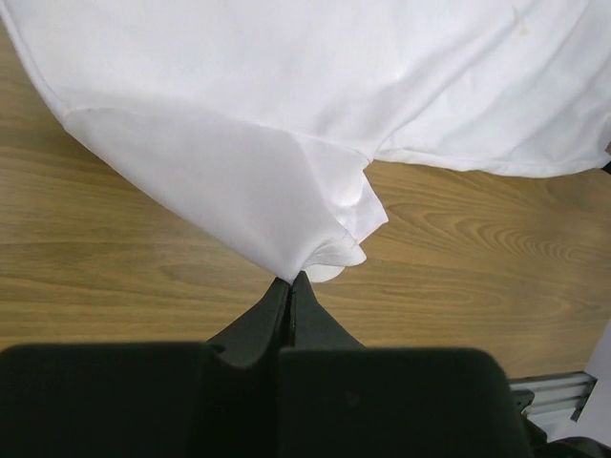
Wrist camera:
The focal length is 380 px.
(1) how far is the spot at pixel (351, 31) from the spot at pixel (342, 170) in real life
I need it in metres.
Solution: about 0.087 metres
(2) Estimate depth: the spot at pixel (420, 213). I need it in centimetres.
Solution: about 32.3 centimetres
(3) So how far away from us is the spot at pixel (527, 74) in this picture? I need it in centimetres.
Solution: about 32.7 centimetres
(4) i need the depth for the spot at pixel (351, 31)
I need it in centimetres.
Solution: about 23.5 centimetres
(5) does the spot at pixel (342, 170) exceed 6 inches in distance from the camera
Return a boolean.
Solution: true
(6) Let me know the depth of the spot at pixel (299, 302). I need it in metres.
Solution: about 0.108 metres
